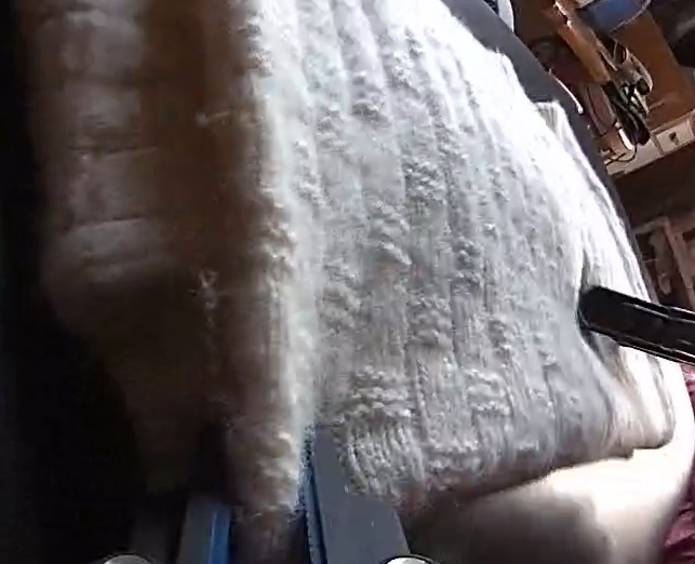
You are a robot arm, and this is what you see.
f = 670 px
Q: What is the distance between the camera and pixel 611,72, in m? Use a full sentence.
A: The camera sees pixel 611,72 at a depth of 1.837 meters.
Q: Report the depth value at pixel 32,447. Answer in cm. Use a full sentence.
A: Looking through the camera, pixel 32,447 is about 11.0 centimeters away.
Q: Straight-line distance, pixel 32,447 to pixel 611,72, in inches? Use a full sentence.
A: As the crow flies, pixel 32,447 to pixel 611,72 is 80.4 inches.
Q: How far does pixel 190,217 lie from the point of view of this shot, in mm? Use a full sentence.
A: From the lens, pixel 190,217 is about 125 millimeters away.
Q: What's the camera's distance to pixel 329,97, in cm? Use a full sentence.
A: In camera coordinates, pixel 329,97 has a depth of 17.4 centimeters.
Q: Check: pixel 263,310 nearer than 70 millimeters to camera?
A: no
